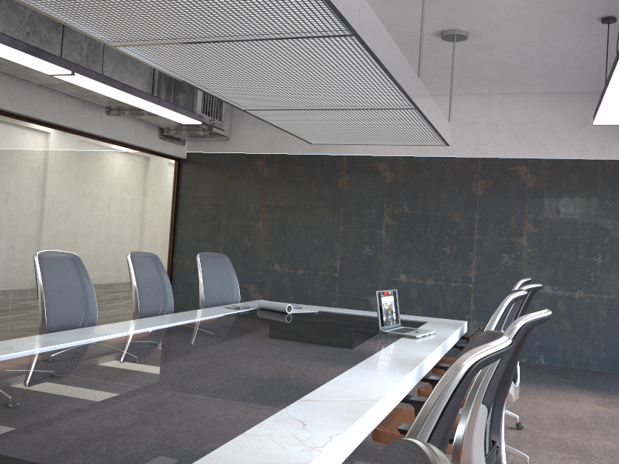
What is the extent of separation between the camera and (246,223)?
9494mm

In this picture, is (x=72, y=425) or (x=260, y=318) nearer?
(x=72, y=425)

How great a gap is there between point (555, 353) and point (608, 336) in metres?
0.63

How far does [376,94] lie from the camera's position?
4272 millimetres

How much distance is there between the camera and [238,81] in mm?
4164

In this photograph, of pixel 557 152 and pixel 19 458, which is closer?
pixel 19 458

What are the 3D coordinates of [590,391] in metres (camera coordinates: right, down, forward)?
(2.82, 1.60, 6.65)

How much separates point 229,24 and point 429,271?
6.09 metres

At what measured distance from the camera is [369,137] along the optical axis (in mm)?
6018

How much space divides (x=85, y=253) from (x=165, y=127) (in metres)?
1.91

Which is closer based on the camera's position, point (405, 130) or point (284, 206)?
point (405, 130)

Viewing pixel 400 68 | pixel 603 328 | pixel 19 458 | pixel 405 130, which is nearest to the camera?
pixel 19 458

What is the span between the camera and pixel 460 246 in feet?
27.9

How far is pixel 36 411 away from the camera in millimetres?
2058

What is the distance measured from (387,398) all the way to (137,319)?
219 centimetres

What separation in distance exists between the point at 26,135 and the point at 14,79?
0.63m

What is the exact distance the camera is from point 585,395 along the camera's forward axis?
6457 mm

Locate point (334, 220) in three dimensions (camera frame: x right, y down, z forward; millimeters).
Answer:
(342, -164, 9054)

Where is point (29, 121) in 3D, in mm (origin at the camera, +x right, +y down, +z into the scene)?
(-2978, -1176, 6942)

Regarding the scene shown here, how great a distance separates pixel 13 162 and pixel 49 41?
166 cm

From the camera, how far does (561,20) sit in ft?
18.4

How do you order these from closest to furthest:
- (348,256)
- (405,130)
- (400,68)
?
(400,68) → (405,130) → (348,256)

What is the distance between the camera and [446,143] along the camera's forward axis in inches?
236
